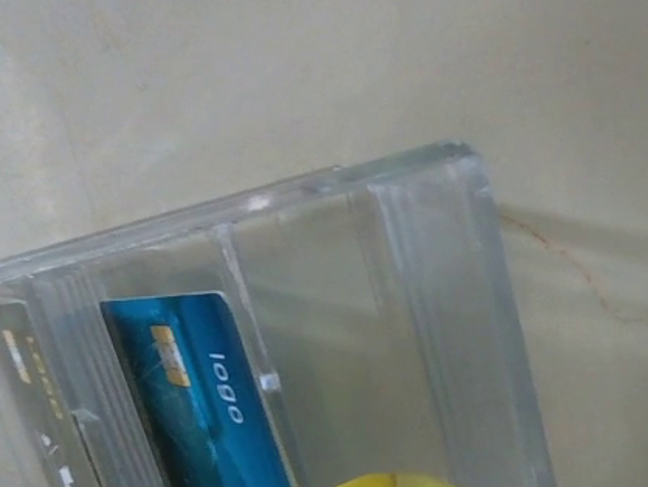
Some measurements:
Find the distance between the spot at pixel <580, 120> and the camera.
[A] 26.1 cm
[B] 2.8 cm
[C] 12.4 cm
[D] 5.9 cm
[C]

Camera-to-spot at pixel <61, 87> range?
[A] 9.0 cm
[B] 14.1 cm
[B]

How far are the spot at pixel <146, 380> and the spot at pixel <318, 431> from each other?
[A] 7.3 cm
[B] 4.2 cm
[B]

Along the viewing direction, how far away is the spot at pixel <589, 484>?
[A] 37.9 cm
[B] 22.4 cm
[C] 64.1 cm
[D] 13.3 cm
[D]

